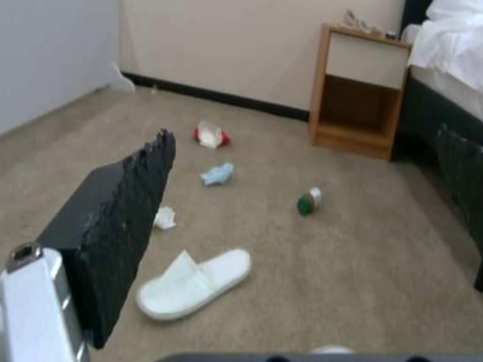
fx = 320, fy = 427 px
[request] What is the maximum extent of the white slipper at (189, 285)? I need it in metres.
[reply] 0.248m
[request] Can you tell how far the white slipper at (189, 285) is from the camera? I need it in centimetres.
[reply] 70.0cm
